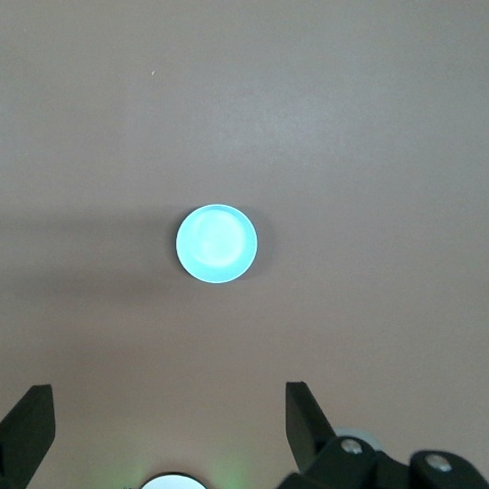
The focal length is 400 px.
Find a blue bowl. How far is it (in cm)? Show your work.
Pixel: (217, 236)
Endpoints: (176, 243), (257, 243)
Span in the image = 257 - 176 = 81 px
True span ≈ 12.3 cm
Depth = focal length × true span / span in the image = 400 × 12.3 / 81 = 60.7 cm
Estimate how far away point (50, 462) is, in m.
0.725
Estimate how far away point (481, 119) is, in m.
0.578
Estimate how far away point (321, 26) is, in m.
0.562
